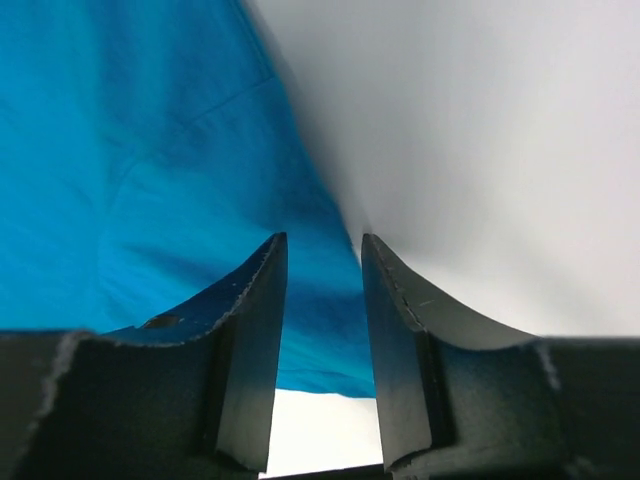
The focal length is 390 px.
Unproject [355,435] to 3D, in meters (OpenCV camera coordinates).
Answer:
(0.024, 0.134, 0.254)

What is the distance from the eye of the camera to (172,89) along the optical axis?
0.147 m

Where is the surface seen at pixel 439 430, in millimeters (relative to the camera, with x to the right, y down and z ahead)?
(18, 29, 57)

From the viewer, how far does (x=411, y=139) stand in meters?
0.145

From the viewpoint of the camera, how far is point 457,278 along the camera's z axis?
170mm

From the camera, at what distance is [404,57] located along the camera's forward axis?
0.131 meters

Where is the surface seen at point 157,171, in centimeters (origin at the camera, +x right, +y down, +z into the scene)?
(-7.3, -3.0, 16.8)

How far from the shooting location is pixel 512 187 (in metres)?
0.143

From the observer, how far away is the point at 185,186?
0.170 meters

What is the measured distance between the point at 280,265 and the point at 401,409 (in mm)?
70

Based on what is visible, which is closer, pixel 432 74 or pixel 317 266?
pixel 432 74

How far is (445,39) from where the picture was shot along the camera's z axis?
4.93 inches

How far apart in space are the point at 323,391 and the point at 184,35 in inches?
7.98

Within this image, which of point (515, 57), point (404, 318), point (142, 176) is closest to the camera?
point (404, 318)

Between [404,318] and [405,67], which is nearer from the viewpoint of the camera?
[404,318]

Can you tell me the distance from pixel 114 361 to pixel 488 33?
13.8 cm

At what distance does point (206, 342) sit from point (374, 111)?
11.1 centimetres

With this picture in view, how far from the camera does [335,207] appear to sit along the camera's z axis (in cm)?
16.6

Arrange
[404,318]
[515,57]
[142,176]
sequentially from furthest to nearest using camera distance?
[142,176]
[515,57]
[404,318]

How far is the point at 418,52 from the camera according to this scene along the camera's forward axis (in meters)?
0.129

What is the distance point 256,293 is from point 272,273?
23 mm

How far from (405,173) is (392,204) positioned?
15 millimetres

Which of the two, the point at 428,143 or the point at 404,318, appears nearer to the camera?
the point at 404,318
